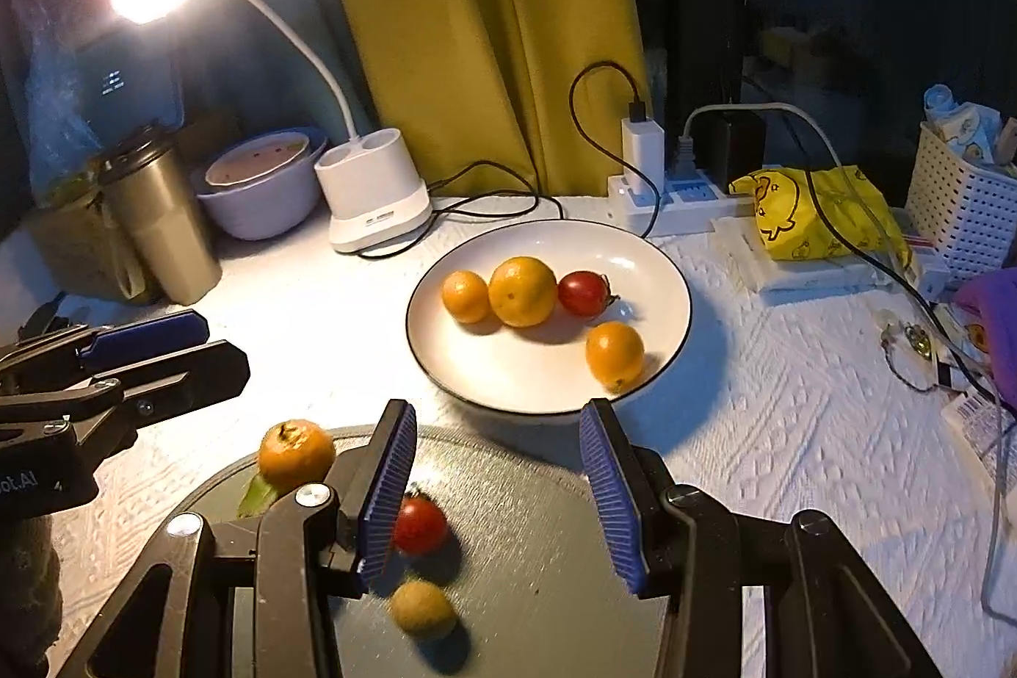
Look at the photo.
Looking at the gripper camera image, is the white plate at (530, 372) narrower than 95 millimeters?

no

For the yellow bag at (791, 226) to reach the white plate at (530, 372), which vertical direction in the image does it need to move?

down

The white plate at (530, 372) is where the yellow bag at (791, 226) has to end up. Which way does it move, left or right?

left

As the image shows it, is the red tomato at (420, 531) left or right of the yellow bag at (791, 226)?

left

